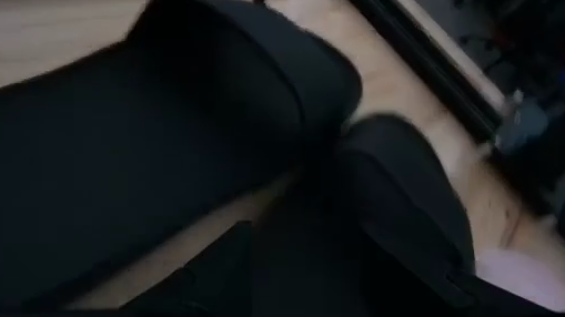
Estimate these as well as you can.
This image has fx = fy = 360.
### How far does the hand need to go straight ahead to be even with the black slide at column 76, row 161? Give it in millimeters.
50 mm

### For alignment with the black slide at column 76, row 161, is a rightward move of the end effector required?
nope

